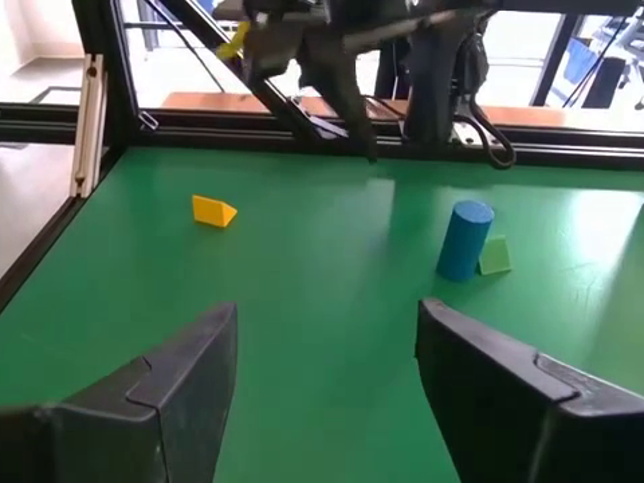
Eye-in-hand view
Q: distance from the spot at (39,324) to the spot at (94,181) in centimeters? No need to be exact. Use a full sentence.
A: In the real scene, the spot at (39,324) and the spot at (94,181) are separated by 19 cm, point to point.
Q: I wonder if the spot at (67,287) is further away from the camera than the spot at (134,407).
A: yes
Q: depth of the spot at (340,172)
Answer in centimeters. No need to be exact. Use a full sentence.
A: The range from the camera to the spot at (340,172) is 48 cm.
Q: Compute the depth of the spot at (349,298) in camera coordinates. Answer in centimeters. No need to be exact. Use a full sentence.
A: The distance from the camera to the spot at (349,298) is 34 cm.
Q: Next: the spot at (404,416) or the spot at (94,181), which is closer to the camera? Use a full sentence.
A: The nearer to the camera, of the spot at (404,416) and the spot at (94,181), is the spot at (404,416).
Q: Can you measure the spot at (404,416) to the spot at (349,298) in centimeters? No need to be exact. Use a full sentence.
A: Going straight from the spot at (404,416) to the spot at (349,298) covers 10 cm.
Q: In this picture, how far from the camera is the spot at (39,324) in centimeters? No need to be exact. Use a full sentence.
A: The distance from the camera to the spot at (39,324) comes out to 30 cm.
